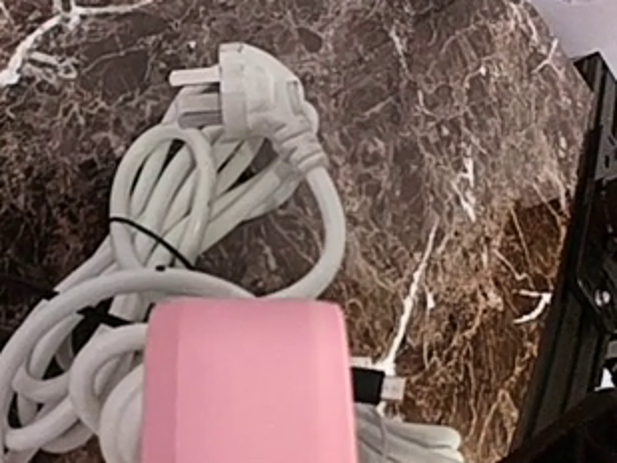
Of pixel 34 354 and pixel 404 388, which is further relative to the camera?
pixel 404 388

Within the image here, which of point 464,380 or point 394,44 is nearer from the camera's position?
point 464,380

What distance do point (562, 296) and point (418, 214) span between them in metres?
0.159

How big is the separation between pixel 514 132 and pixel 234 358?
1.400 feet

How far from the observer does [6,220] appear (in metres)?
0.226

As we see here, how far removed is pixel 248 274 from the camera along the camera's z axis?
291 millimetres

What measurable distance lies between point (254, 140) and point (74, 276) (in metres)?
0.077

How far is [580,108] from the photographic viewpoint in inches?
22.98

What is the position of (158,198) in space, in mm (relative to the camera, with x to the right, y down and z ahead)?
(-51, -12, 230)

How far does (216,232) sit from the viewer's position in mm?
233

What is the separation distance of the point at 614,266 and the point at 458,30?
0.226 meters

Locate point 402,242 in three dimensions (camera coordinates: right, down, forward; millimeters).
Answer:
(50, 6, 362)

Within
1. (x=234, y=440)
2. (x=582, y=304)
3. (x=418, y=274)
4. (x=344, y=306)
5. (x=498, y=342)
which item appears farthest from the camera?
(x=582, y=304)

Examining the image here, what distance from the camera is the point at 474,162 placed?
0.433 metres

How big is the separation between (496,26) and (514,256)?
0.640 feet

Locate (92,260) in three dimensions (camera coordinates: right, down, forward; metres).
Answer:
(-0.075, 0.010, 0.230)

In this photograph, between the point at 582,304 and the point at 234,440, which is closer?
the point at 234,440

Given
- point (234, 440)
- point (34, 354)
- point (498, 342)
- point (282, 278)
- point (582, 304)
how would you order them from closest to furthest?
point (234, 440) < point (34, 354) < point (282, 278) < point (498, 342) < point (582, 304)

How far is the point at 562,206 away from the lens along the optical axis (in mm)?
504

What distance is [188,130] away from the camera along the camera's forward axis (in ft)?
0.754

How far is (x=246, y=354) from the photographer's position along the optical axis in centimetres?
9.6

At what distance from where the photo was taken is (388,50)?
0.405 m

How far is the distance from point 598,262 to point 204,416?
0.480 meters
